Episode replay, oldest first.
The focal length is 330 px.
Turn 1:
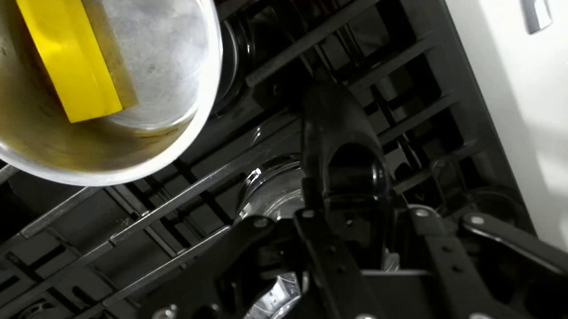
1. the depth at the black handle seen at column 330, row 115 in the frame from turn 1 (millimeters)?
182 mm
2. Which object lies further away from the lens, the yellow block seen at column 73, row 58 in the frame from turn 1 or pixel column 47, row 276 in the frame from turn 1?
pixel column 47, row 276 in the frame from turn 1
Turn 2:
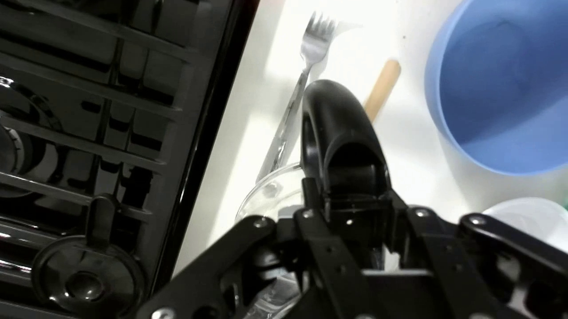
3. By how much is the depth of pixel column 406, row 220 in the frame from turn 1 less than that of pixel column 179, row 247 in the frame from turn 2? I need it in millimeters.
231 mm
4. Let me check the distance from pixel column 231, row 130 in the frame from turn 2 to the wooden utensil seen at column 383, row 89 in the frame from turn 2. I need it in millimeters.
152 mm
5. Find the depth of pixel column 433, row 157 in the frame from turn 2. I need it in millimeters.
336 mm
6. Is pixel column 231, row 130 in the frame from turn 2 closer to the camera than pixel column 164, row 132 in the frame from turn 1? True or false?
false
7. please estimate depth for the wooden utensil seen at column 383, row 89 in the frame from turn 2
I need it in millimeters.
315 mm
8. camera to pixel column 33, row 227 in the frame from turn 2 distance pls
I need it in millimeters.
340 mm
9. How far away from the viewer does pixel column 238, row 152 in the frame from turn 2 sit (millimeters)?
327 mm
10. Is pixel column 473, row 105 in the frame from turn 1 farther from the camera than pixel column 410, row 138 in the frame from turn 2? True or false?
false
